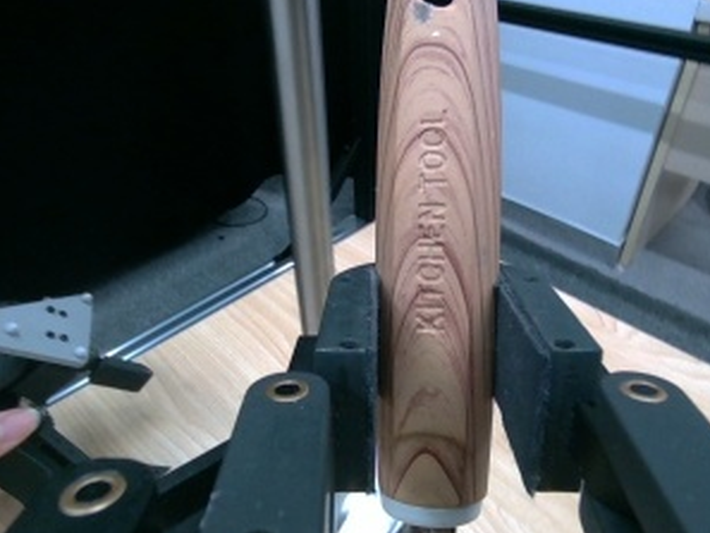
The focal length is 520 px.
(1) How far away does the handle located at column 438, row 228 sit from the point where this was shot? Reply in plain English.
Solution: Close to 3.6 inches.
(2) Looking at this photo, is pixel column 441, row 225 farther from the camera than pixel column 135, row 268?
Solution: No.
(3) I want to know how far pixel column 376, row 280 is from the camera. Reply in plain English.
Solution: 3.9 inches or so.
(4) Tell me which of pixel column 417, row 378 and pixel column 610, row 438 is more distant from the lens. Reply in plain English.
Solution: Pixel column 417, row 378 sits farther back.
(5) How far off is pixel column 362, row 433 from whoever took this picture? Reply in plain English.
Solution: Looks like 3.0 inches.
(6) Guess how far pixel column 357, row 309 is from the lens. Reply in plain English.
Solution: I'd say 3.4 inches.
